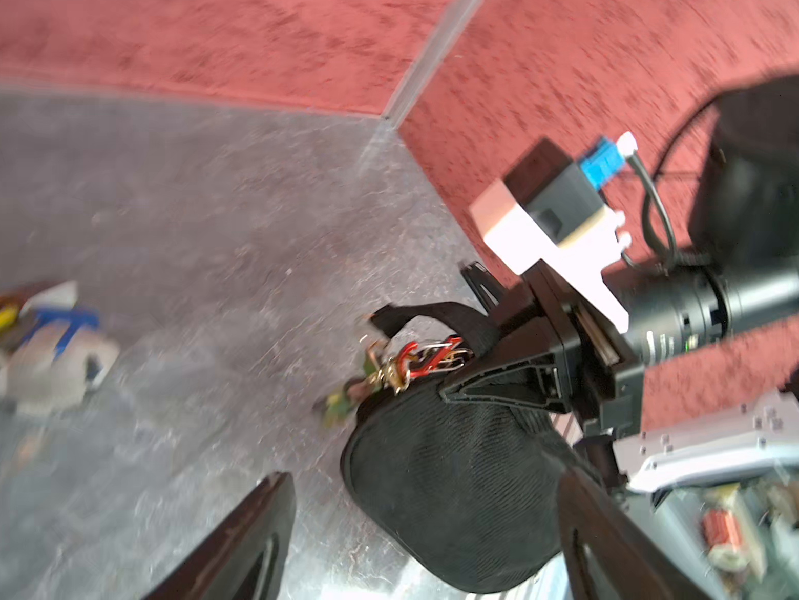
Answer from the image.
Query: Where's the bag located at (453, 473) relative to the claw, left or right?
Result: right
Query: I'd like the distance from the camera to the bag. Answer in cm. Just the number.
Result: 24.7
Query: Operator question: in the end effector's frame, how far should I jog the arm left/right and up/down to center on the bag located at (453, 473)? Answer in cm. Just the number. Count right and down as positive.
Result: (2.1, 13.3)
